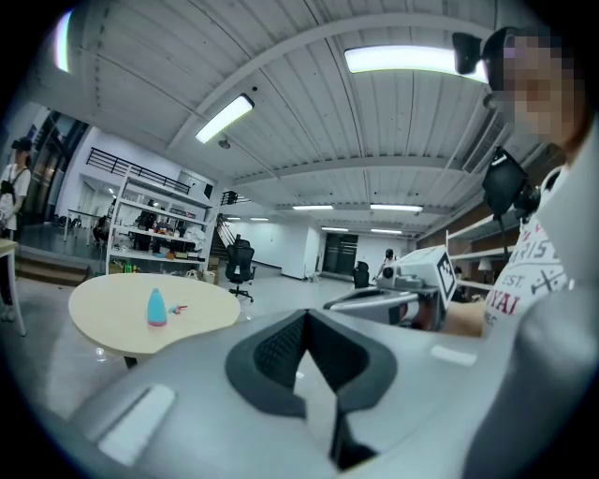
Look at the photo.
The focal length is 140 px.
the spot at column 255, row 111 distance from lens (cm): 143
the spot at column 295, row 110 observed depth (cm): 140
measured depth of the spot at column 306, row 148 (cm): 210
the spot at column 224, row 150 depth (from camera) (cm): 228
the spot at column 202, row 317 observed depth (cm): 54
